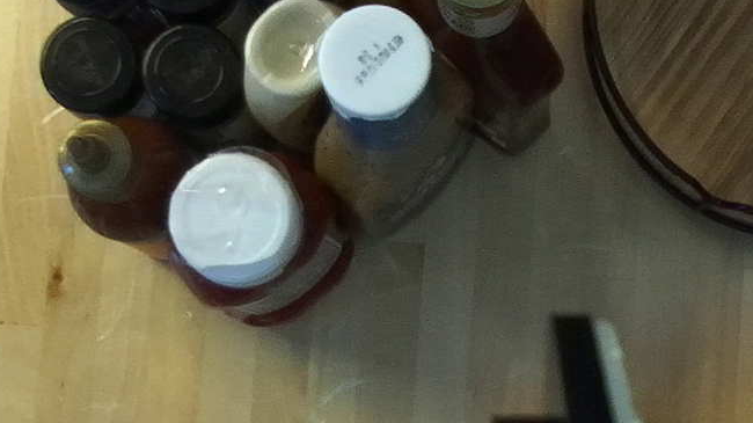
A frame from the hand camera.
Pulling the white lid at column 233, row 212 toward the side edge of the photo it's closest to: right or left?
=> Left
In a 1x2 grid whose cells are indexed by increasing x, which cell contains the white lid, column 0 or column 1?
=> Column 0
